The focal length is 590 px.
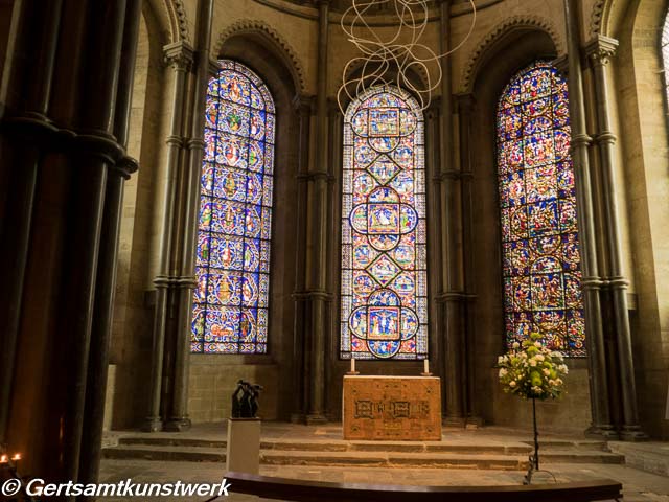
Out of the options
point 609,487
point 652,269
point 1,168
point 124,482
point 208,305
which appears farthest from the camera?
point 208,305

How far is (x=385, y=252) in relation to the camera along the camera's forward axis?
43.8 ft

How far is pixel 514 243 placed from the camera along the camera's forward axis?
12.8 metres

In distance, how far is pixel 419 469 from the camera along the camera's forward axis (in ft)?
27.8

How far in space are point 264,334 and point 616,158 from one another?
7881 millimetres

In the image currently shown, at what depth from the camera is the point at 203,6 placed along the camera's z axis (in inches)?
467

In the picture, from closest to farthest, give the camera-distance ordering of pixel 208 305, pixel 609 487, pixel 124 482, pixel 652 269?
pixel 609 487
pixel 124 482
pixel 652 269
pixel 208 305

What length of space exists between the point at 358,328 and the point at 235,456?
21.3 feet

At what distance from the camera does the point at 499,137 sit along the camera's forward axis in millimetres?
13555

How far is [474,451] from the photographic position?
9.09 metres

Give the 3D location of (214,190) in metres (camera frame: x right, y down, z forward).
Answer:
(-2.58, -1.29, 12.70)

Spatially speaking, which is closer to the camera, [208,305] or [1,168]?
[1,168]

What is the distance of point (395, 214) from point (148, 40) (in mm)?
6350

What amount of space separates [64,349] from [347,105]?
428 inches

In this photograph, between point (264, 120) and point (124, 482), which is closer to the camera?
point (124, 482)

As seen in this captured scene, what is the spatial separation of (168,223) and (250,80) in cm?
473

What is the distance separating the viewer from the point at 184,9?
11.5 m

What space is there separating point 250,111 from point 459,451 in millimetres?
8742

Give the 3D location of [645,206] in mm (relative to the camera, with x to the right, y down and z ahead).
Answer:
(5485, -784, 10406)

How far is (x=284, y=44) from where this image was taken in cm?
1358

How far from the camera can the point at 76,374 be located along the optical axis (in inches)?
176

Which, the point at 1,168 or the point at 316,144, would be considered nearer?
the point at 1,168

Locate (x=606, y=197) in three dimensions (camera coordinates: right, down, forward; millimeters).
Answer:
(4843, -957, 10492)
